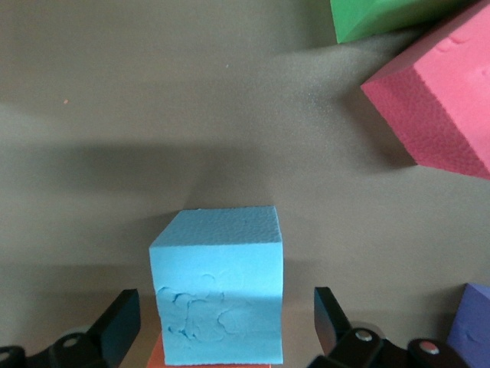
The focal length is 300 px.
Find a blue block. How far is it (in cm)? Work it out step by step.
Pixel: (219, 284)
Edge pixels: (153, 287), (283, 287)
Size in pixels = 283 - 153 = 130 px
Physical size ~ 5.8 cm
Depth = focal length * physical size / size in pixels = 300 * 5.8 / 130 = 13.4 cm
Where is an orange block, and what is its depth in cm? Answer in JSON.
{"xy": [158, 354], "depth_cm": 17.4}
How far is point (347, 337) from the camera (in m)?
0.104
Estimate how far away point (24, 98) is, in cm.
18.0
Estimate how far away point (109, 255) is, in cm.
19.7
